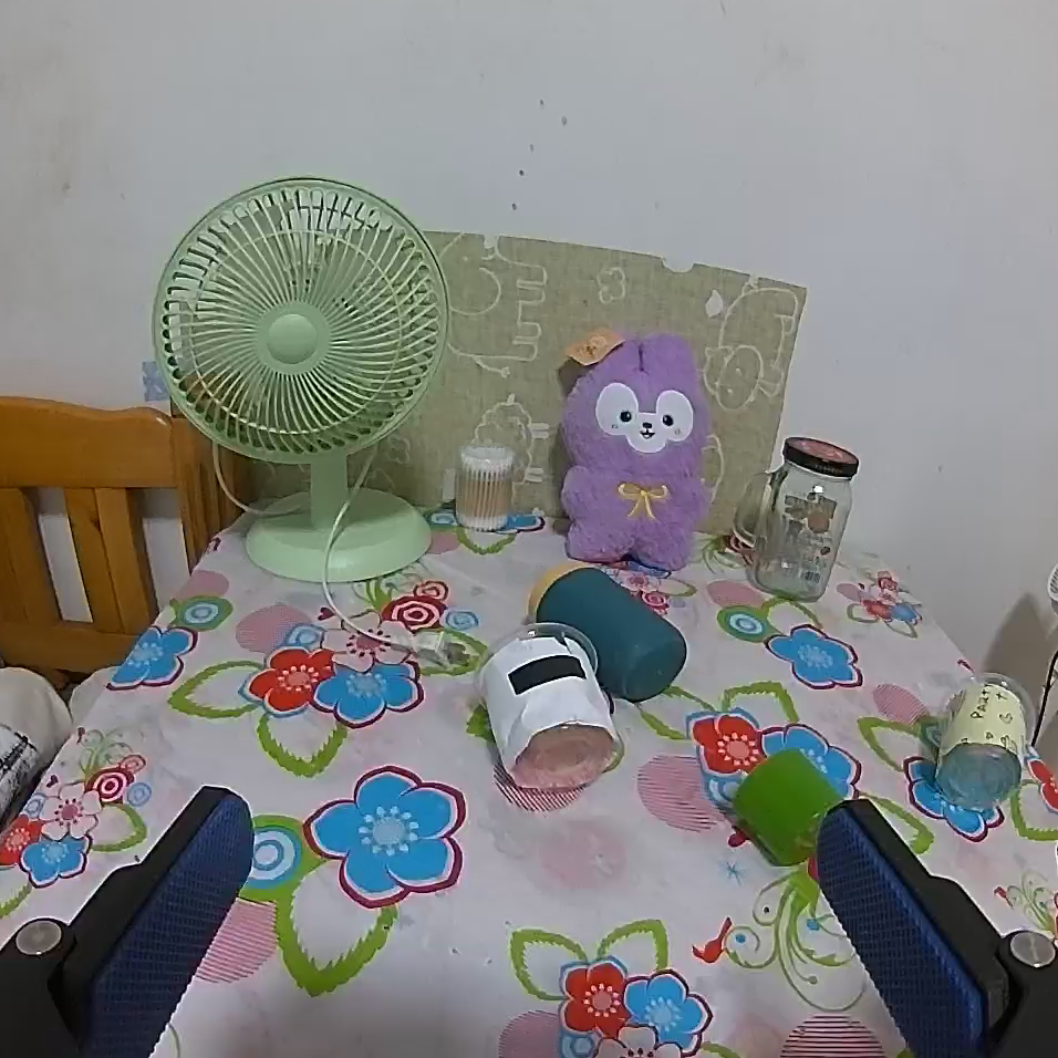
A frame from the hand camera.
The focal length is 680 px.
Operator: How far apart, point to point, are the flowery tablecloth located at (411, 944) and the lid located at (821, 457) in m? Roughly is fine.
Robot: approximately 0.50 meters
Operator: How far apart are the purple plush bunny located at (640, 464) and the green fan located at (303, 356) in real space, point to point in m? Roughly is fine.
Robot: approximately 0.31 meters
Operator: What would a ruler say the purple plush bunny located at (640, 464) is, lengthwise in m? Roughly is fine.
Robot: approximately 0.22 meters
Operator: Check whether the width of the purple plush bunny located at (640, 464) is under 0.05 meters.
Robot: no
